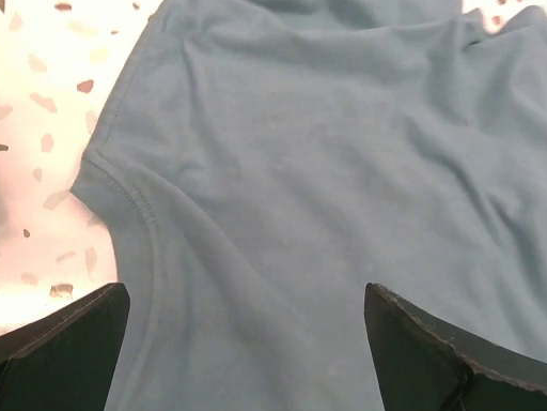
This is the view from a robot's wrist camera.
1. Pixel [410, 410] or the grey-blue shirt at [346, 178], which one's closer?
pixel [410, 410]
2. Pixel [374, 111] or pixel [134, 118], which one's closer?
pixel [134, 118]
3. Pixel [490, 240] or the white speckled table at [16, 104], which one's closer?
the white speckled table at [16, 104]
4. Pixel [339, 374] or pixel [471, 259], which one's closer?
pixel [339, 374]
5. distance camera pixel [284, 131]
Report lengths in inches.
11.3 inches
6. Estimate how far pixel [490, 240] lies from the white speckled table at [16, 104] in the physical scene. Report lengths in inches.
13.0 inches
